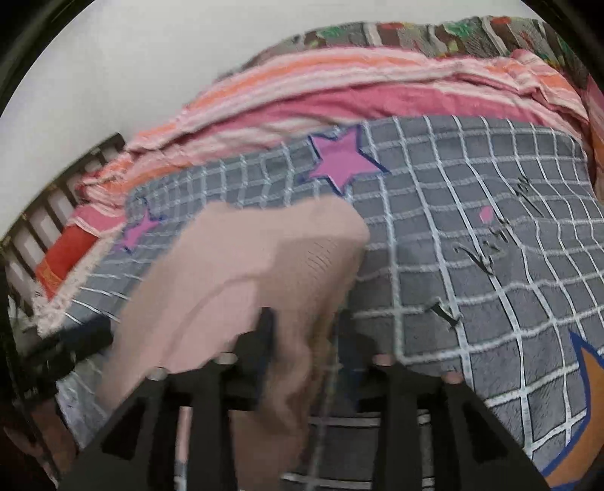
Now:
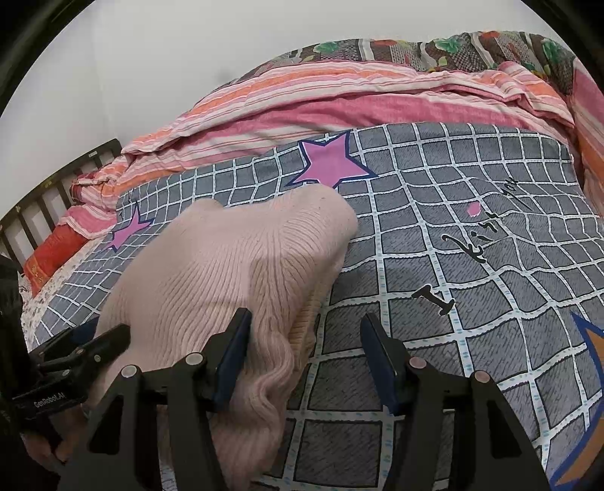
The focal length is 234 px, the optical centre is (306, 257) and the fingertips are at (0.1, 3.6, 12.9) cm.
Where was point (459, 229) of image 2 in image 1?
[471, 238]
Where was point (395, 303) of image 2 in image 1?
[407, 317]
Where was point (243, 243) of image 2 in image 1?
[261, 249]
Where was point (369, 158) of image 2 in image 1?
[381, 154]
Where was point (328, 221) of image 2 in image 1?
[342, 234]
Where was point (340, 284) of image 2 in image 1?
[356, 294]
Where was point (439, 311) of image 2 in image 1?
[448, 326]
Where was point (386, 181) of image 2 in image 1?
[399, 179]
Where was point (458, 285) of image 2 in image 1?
[466, 300]
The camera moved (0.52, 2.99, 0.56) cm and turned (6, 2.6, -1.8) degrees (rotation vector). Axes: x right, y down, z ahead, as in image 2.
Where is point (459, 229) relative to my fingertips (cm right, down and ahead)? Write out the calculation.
Same point in image 1: (471, 238)
Lens distortion: large, but it mostly cancels out here
With the camera's turn undone = (471, 238) rotated by (-6, -2.6, 1.8) degrees = (455, 268)
Parallax in y = 268 - 229 = 39 px
Pixels from centre = 268 - 257 = 11 px
Depth = (focal length * move down - pixels from centre * move ahead) / parallax = (234 * 2.99 - 11 * 0.56) / 39 = (699.66 - 6.16) / 39 = 693.5 / 39 = 17.8 cm
Right of the camera ≈ 13.9 cm
Down from the camera ≈ -2.6 cm
Offset = (right, down, depth) - fingertips = (13.9, -2.6, 17.8) - (0.1, 3.6, 12.9) = (13.8, -6.2, 4.9) cm
Would closing now pinch that exact spot? no
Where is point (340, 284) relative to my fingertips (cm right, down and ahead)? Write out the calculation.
Same point in image 1: (356, 294)
Lens distortion: small
With the camera's turn undone = (356, 294) rotated by (-6, -2.6, 1.8) degrees = (344, 321)
Parallax in y = 321 - 284 = 37 px
Pixels from centre = 321 - 257 = 64 px
Depth = (focal length * move down - pixels from centre * move ahead) / parallax = (234 * 2.99 - 64 * 0.56) / 37 = (699.66 - 35.84) / 37 = 663.82 / 37 = 17.9 cm
Right of the camera = (x - centre x) * depth / focal length = (340 - 306) * 17.9 / 234 = 2.6 cm
Down from the camera = (y - centre y) * depth / focal length = (284 - 257) * 17.9 / 234 = 2.1 cm
Offset = (right, down, depth) - fingertips = (2.6, 2.1, 17.9) - (0.1, 3.6, 12.9) = (2.5, -1.5, 5.0) cm
Would closing now pinch that exact spot? no
